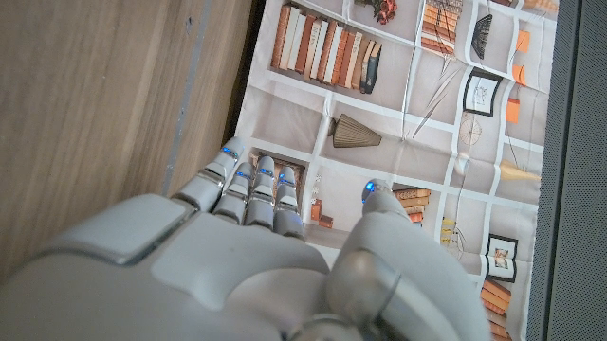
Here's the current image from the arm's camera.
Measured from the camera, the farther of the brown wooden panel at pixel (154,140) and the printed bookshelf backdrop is the printed bookshelf backdrop.
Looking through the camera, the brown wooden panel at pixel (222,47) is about 34cm away.
